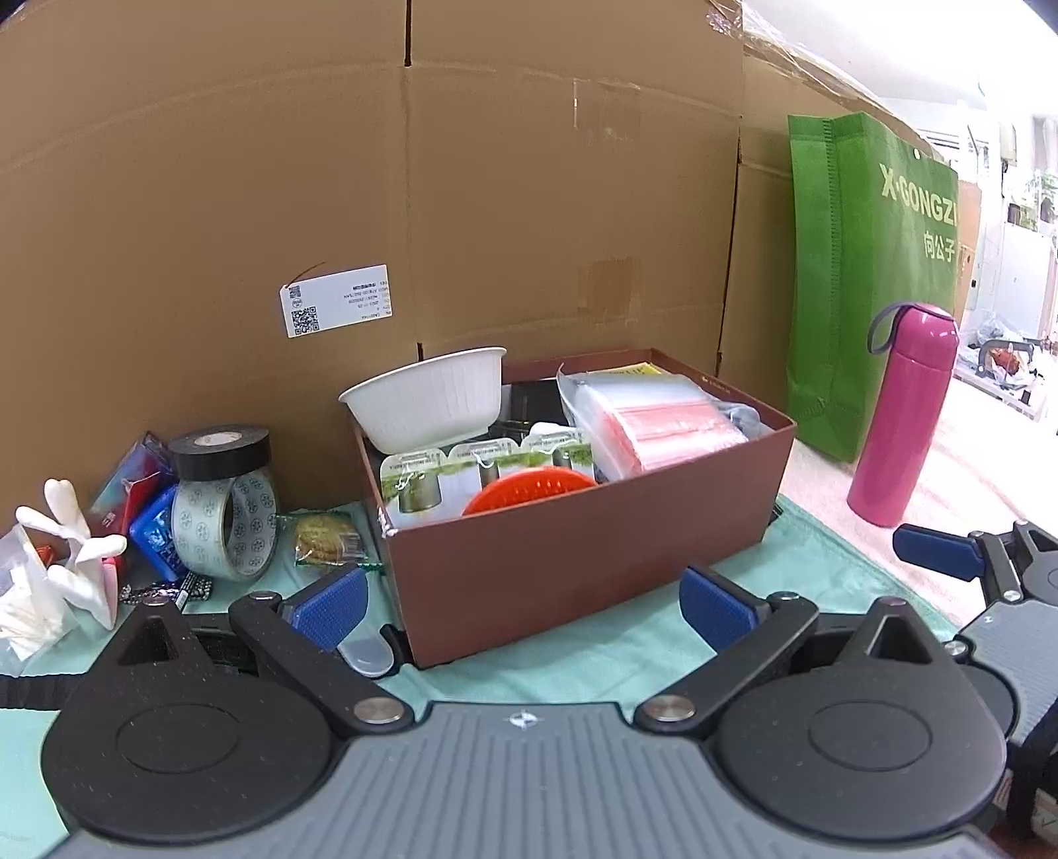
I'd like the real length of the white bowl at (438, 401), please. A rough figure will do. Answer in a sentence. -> Tip to tip, the white bowl at (438, 401) measures about 9 centimetres.
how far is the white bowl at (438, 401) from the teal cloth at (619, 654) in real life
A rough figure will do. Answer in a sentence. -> The distance separating the teal cloth at (619, 654) and the white bowl at (438, 401) is roughly 18 centimetres.
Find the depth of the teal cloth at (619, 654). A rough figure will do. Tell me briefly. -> The depth of the teal cloth at (619, 654) is 27 centimetres.
